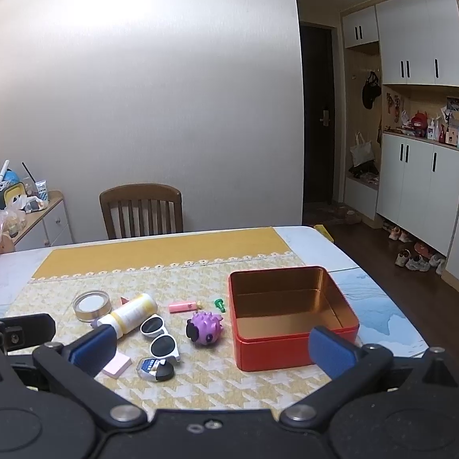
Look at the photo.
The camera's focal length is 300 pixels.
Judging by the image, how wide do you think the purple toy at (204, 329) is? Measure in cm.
5.6 cm
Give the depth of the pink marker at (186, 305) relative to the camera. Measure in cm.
53.7 cm
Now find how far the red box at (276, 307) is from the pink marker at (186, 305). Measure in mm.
167 mm
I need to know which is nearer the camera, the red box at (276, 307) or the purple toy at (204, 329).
The purple toy
